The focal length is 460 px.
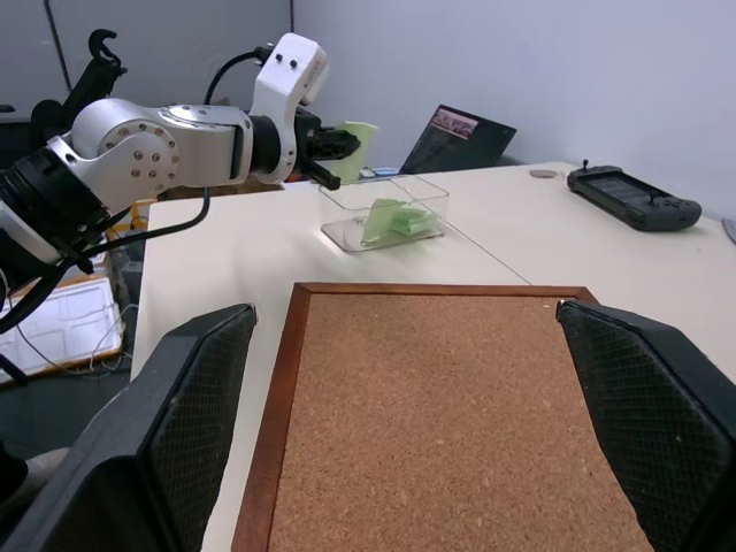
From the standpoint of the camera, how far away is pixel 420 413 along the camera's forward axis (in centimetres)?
30.0

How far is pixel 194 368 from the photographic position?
69mm

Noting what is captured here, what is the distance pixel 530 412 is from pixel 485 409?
0.100 ft

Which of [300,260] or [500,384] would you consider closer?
[500,384]

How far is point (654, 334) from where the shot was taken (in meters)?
0.074

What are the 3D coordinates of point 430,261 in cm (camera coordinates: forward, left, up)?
(52.4, -8.1, 1.6)

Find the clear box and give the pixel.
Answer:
(385, 213)

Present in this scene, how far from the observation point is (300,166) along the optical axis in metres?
0.406

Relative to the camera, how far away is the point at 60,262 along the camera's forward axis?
0.293 metres

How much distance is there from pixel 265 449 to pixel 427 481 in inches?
3.84

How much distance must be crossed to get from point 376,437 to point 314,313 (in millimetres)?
148

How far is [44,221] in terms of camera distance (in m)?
0.277

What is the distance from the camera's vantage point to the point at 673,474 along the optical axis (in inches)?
2.56

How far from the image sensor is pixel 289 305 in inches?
16.34

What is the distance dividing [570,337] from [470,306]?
1.056ft

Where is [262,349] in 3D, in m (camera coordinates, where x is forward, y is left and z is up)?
(0.371, 0.081, -0.061)

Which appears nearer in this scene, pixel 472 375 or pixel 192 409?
pixel 192 409

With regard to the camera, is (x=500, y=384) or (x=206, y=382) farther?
(x=500, y=384)
